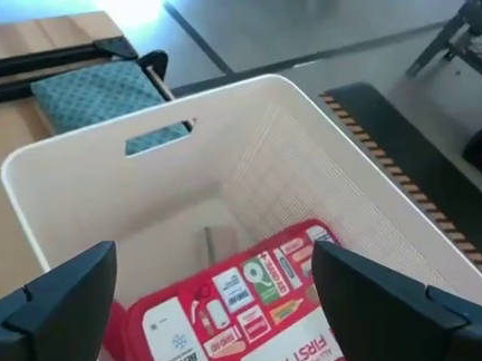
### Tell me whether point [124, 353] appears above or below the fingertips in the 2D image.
below

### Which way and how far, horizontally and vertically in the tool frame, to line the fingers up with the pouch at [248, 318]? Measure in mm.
right 41 millimeters / down 158 millimeters

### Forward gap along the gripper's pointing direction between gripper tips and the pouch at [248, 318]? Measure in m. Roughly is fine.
0.17 meters

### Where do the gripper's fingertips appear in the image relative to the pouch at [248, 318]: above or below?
above

